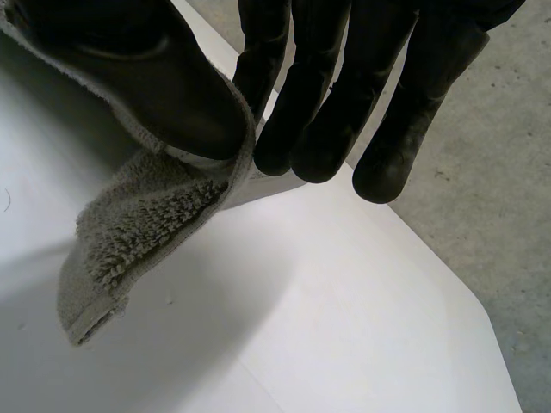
depth at the spot at pixel column 508, row 173 = 22.3 inches.
the spot at pixel column 524, row 193 observed depth = 22.2 inches.
the spot at pixel column 537, row 176 range from camera = 21.7 inches.
the spot at pixel column 460, row 223 depth (from camera) = 24.2 inches.
depth reading for the spot at pixel column 495, row 147 = 22.3 inches.
the spot at pixel column 525, row 348 camera depth = 24.3 inches.
